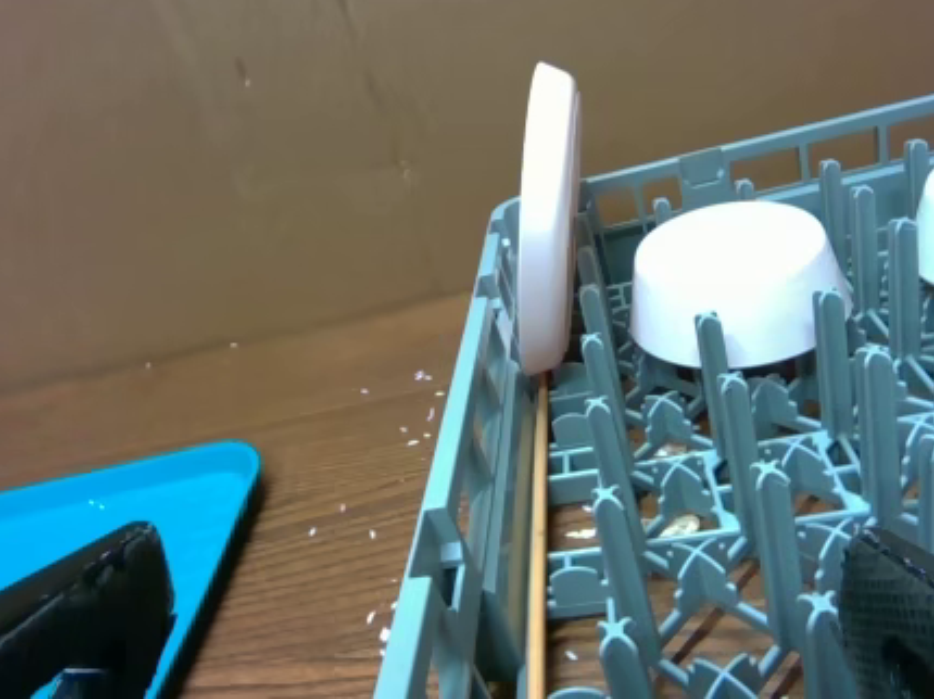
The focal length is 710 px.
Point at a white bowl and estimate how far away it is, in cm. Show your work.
Pixel: (737, 261)
Edge pixels: (633, 285), (848, 285)
Span in the image = 848 − 633 = 215 px
Physical span ≈ 10.5 cm
Depth = focal length × physical span ÷ span in the image = 710 × 10.5 ÷ 215 = 34.7 cm
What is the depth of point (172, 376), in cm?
66.5
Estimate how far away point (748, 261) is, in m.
0.343
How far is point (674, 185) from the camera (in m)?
0.499
